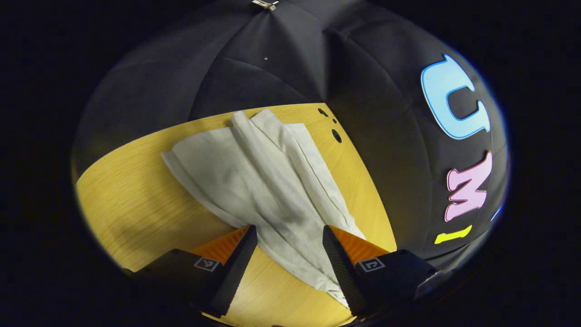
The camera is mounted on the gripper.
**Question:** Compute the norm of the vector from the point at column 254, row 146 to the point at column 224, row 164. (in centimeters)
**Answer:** around 4.5 cm

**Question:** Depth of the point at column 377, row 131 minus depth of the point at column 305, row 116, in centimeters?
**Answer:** around 8.5 cm

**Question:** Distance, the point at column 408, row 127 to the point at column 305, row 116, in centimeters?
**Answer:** around 34.6 cm

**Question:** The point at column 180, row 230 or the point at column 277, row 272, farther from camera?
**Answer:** the point at column 277, row 272

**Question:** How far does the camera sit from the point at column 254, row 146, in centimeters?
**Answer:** around 17.2 cm

